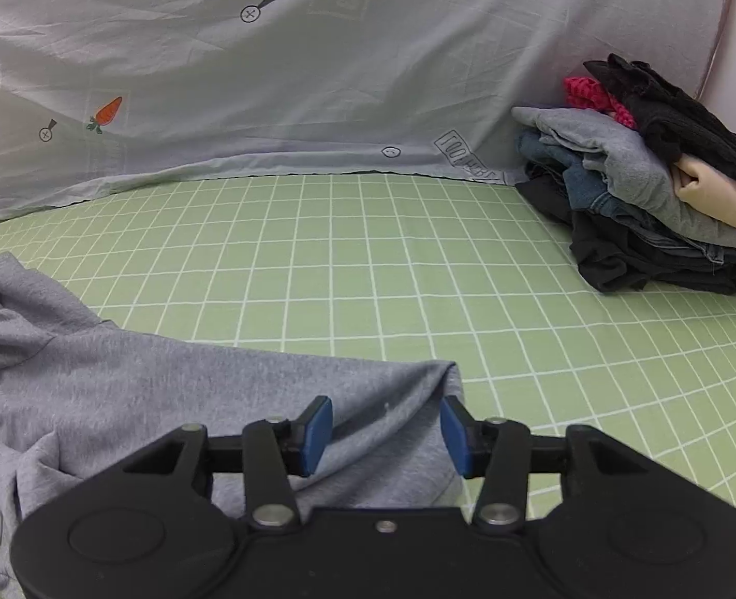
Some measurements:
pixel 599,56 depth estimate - 39.3 centimeters
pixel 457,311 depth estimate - 33.5 centimeters
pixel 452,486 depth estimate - 19.2 centimeters
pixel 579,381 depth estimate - 27.7 centimeters
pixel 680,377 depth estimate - 27.6 centimeters
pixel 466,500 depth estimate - 19.0 centimeters
